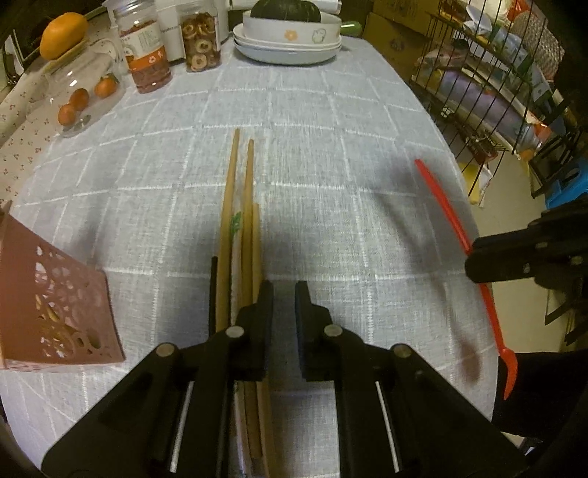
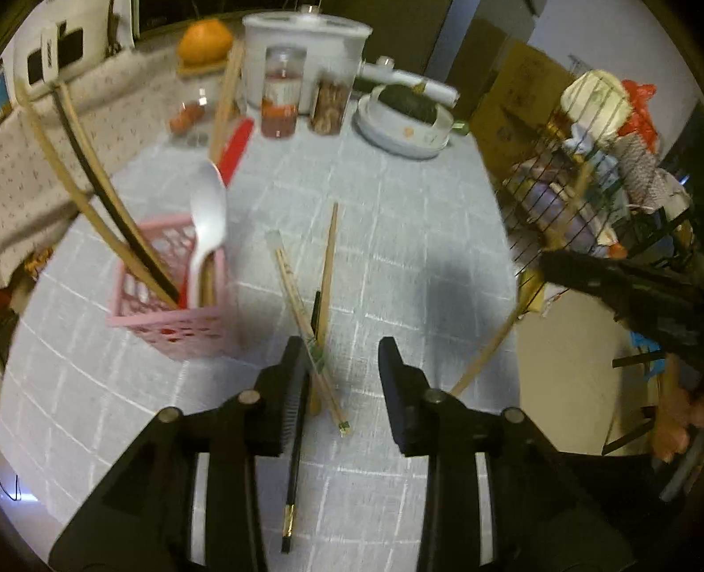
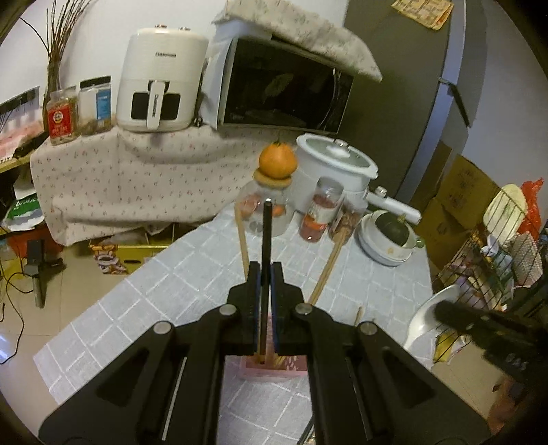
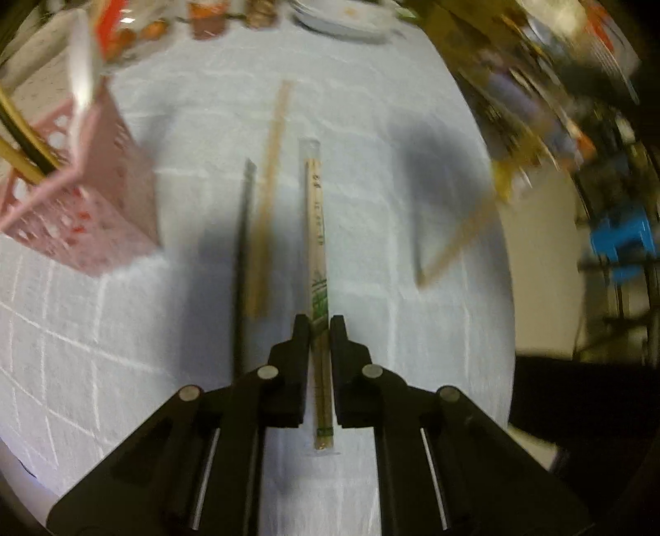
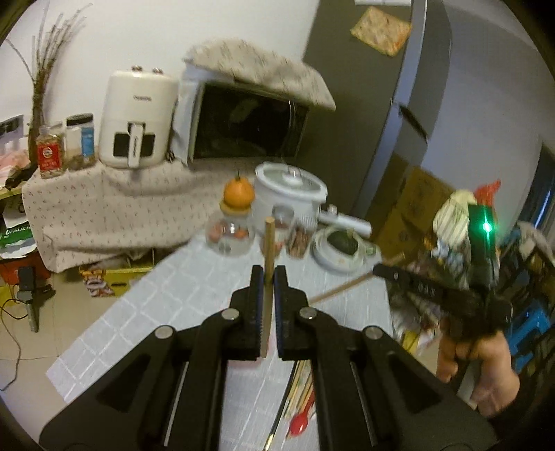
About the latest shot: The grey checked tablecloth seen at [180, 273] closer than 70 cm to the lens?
Yes.
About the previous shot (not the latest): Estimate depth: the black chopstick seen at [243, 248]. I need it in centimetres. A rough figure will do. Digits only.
18
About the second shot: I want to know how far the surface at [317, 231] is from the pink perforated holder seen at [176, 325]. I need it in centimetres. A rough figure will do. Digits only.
20
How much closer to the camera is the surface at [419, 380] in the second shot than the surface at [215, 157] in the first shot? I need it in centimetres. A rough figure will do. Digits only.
9
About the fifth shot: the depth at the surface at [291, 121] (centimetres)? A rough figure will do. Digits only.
74
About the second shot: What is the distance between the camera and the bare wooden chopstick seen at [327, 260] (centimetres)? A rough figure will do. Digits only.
29
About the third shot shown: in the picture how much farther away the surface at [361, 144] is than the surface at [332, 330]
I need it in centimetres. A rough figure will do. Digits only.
76
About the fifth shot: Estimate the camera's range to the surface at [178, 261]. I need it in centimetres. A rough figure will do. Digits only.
50
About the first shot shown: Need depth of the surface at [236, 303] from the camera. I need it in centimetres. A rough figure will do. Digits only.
13
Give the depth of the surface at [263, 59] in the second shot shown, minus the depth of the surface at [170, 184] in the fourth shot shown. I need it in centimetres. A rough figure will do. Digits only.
12
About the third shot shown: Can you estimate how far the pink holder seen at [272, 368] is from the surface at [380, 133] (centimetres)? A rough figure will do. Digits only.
88
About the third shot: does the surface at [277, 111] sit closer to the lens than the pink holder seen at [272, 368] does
No.
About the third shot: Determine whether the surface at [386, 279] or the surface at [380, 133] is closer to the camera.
surface at [386, 279]
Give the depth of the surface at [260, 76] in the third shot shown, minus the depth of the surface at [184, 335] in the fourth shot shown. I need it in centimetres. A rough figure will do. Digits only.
30
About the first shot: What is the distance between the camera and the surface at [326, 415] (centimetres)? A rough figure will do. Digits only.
10
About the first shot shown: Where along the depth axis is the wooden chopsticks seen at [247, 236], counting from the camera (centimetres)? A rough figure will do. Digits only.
15
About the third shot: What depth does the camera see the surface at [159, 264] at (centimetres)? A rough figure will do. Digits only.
35
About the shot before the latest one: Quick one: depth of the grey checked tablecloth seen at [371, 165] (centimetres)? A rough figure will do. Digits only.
23
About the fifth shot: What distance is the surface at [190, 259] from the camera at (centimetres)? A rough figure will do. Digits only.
51
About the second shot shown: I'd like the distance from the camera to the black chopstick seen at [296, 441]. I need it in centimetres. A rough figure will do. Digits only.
20
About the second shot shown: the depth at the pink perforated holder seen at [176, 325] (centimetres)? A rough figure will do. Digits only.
13
